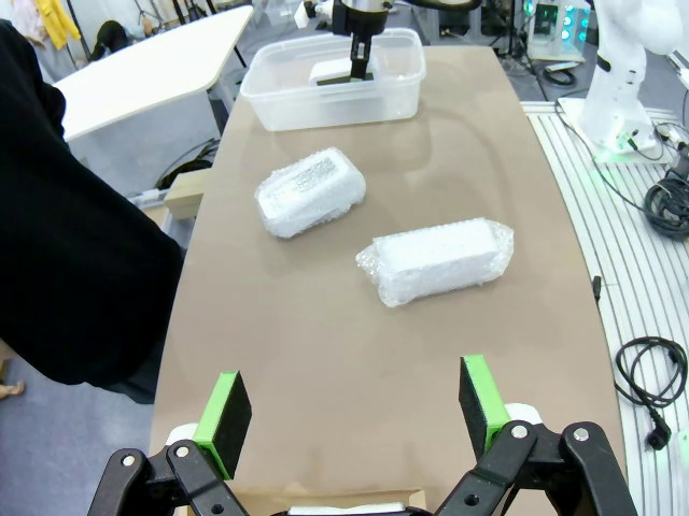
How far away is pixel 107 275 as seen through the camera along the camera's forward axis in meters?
0.577

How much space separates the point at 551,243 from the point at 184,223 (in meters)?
1.674

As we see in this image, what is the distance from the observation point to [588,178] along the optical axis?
2.352ft

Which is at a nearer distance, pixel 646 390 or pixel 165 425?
pixel 165 425

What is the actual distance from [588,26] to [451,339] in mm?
2926

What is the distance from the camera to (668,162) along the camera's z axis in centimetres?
70.1

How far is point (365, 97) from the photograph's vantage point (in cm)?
62.1

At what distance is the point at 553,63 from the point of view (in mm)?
2220

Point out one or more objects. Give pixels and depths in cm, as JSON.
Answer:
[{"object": "squat wrapped clock", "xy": [310, 192], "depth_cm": 53.1}, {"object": "long wrapped clock", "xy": [436, 261], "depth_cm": 43.0}]

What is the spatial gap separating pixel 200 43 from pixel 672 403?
1.515 m

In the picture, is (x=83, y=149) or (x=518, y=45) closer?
(x=518, y=45)

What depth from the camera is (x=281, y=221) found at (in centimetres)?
53.4

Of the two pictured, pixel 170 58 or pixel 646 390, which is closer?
pixel 646 390

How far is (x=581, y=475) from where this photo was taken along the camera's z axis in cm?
7.4

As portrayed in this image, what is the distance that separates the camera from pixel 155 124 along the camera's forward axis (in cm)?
245.3

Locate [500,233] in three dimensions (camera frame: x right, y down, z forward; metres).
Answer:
(0.177, -0.036, 0.431)

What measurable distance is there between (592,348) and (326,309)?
1.149ft

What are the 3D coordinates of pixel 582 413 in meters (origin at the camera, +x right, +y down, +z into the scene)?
(0.278, 0.176, 0.381)
